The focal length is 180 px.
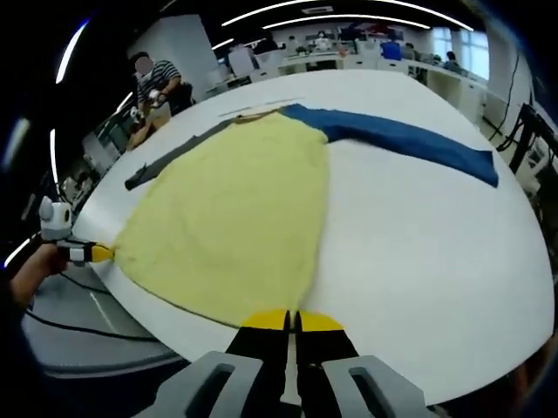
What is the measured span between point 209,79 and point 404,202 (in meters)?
2.93

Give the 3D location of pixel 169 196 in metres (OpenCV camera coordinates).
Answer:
(-0.201, -0.047, 0.265)

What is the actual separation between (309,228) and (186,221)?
153 mm

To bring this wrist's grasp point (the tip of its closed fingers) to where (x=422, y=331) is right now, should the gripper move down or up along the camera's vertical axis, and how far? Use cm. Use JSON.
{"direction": "down", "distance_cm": 1.9}

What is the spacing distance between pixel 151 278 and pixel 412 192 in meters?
0.31

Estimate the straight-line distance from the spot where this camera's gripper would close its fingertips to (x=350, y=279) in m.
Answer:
0.04

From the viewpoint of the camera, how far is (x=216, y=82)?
6.178ft

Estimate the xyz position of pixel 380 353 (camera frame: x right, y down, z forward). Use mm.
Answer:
(61, 85, 88)

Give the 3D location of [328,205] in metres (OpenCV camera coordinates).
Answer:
(0.038, -0.018, 0.172)

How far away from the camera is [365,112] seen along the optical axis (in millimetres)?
287

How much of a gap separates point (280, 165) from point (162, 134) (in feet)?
2.97

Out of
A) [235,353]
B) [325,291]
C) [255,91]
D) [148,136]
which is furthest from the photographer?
[148,136]

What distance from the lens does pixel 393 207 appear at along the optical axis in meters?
0.15

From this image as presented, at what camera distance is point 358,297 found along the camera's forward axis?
11.7 centimetres

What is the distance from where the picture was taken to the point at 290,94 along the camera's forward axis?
18.25 inches

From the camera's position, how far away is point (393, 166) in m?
0.18

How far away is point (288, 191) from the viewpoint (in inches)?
7.65

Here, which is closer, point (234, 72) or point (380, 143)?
point (380, 143)

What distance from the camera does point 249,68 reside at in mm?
1705

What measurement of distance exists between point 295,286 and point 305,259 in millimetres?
23

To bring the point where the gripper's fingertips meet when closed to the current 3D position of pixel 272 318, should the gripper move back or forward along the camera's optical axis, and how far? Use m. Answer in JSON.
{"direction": "back", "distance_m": 0.036}

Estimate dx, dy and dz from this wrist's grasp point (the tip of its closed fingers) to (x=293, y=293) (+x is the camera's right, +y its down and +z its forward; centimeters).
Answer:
(-0.7, -0.5, 0.1)

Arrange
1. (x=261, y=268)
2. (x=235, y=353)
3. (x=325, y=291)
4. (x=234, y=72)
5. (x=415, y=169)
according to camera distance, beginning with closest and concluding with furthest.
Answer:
(x=235, y=353) → (x=325, y=291) → (x=261, y=268) → (x=415, y=169) → (x=234, y=72)

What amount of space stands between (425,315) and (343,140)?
0.23 metres

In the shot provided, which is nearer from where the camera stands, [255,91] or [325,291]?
[325,291]

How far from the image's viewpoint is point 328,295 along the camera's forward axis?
4.85 inches

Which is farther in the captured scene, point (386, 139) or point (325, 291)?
point (386, 139)
